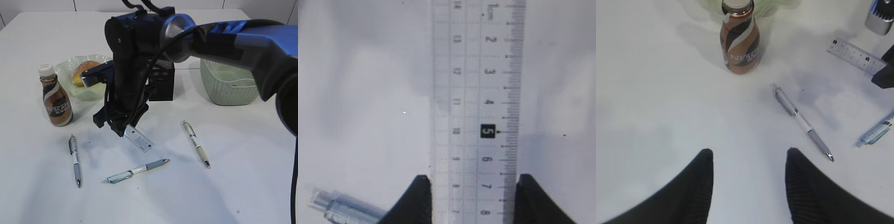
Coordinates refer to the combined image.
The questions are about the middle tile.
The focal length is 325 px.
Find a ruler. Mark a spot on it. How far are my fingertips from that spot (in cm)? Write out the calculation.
Where the fingertips would meet: at (471, 183), depth ~ 12.1 cm
Ruler: at (476, 101), depth ~ 10.2 cm
Forward = object depth - fingertip depth = 10.2 - 12.1 = -1.9 cm
Right of the fingertips ~ 0.2 cm
Down from the fingertips ~ -3.0 cm
Total distance = sqrt(forward**2 + right**2 + down**2) = sqrt((-1.9)**2 + 0.2**2 + (-3.0)**2) = 3.6 cm
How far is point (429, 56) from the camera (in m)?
0.162
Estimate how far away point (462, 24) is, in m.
0.096
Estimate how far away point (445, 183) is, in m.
0.110
